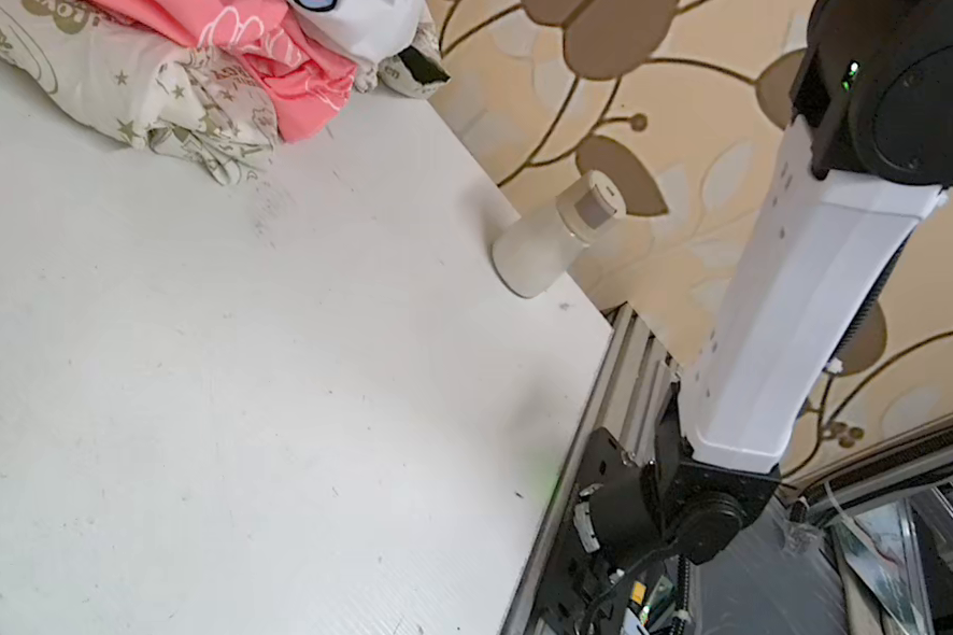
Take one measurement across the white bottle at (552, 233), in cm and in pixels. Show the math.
Actual size ≈ 11.9 cm
Edge pixels: (504, 281), (609, 179)
Size in the image = sqrt((609 - 504)^2 + (281 - 179)^2) = 146 px
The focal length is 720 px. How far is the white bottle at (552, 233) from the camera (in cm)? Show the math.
Depth = focal length * actual size / size in the image = 720 * 11.9 / 146 = 58.7 cm
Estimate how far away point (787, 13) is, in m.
0.620
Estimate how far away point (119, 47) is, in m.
0.386
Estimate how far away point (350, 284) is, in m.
0.513
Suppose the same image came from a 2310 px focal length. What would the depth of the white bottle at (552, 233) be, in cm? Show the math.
Depth = focal length * actual size / size in the image = 2310 * 11.9 / 146 = 188.3 cm
